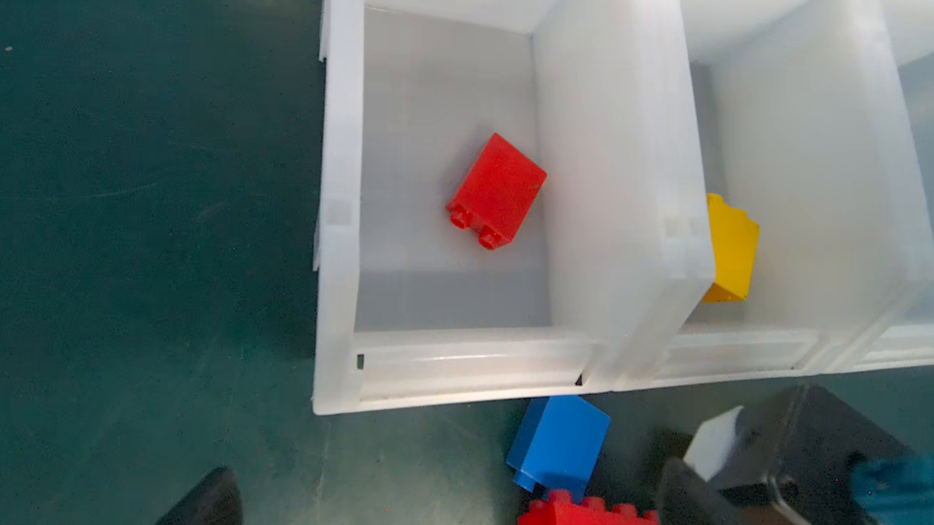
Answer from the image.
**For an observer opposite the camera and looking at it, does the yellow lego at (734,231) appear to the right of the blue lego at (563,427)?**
No

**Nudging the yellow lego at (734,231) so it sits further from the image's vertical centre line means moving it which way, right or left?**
Right

